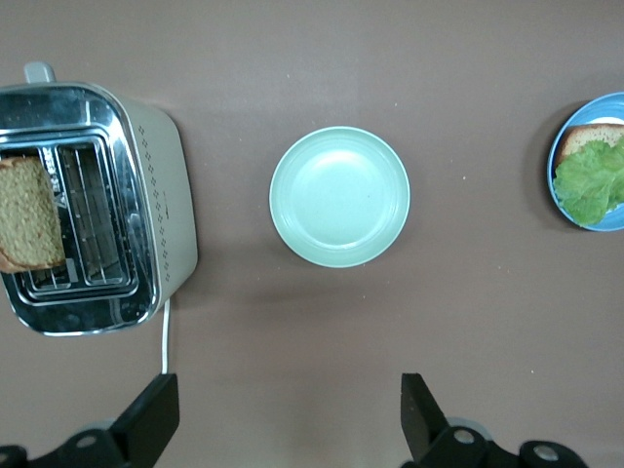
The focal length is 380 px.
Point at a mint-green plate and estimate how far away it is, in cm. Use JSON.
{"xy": [339, 197], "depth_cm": 54.8}
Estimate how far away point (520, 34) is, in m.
0.521
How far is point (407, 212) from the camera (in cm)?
53.6
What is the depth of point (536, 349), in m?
0.619
